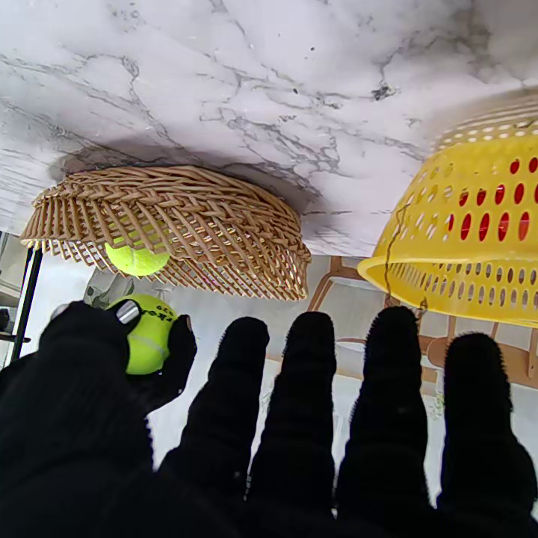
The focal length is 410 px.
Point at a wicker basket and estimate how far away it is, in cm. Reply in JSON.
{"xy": [203, 217], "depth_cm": 28.2}
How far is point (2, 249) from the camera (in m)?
1.474
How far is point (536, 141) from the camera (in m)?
0.171
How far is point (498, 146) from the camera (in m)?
0.181
